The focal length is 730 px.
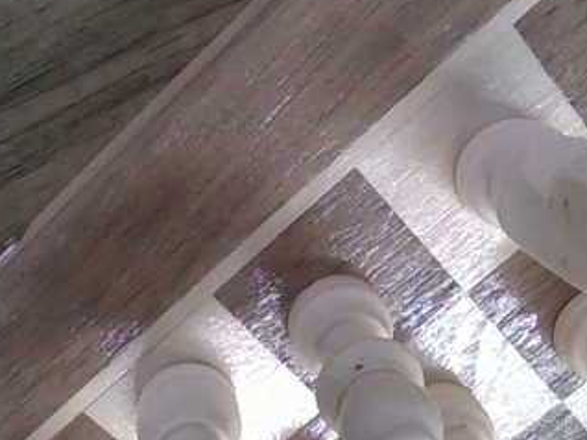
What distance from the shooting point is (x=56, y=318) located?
0.373 feet

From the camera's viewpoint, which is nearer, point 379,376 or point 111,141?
point 379,376

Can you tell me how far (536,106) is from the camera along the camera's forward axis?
117mm

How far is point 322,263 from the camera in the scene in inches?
4.67

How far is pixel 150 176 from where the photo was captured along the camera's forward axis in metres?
0.110

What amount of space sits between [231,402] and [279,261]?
24 millimetres

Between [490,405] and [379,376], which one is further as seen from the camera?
[490,405]

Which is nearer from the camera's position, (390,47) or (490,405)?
(390,47)

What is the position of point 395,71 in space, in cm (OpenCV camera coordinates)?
(1.5, -2.2, 11.1)

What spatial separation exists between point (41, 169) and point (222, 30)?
0.041 meters

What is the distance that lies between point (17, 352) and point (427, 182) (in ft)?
0.236

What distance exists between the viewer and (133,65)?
0.128 meters

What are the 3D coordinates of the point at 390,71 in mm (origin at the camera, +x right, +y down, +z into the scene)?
(14, -22, 111)

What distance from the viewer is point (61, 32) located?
125mm

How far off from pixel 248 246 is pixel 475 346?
1.74 inches

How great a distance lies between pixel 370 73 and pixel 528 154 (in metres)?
0.026

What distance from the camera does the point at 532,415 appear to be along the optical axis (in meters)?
0.134

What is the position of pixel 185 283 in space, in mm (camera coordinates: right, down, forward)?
(-18, 10, 116)

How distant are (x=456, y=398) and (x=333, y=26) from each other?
0.065m

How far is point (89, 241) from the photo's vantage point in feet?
0.364

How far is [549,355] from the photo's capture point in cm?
13.1
